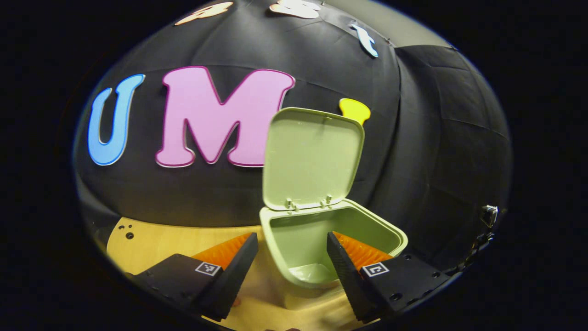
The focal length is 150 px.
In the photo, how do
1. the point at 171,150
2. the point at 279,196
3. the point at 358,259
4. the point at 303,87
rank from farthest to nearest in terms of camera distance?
the point at 303,87 > the point at 171,150 > the point at 279,196 > the point at 358,259

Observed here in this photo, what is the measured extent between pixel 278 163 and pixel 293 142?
0.045 meters

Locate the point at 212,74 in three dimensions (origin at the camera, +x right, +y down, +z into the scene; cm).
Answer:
(-21.0, -27.2, 25.6)

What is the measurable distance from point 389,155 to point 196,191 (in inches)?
32.60

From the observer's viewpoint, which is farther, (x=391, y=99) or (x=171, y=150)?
(x=391, y=99)

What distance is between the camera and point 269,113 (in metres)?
0.363

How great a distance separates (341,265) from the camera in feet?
0.303

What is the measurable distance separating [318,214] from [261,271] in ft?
0.912

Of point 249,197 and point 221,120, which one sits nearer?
point 221,120

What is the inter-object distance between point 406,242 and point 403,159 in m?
0.563

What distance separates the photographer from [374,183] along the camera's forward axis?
68.3cm

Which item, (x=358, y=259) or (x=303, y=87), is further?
(x=303, y=87)

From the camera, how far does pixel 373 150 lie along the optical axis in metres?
0.590

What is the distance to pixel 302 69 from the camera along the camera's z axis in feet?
1.143

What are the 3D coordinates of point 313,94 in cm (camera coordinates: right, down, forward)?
(5.7, -25.6, 39.2)

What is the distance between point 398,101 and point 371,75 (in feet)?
0.824

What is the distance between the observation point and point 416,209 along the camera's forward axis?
0.503 metres

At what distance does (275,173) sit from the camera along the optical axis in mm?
232

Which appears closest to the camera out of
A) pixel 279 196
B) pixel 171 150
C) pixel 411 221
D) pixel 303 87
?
pixel 279 196

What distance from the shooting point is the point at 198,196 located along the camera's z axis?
1.189 ft

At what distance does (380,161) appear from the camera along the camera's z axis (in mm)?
639

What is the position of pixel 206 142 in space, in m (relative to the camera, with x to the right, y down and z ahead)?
(-0.223, -0.073, 0.319)

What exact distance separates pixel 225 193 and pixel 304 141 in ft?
0.990
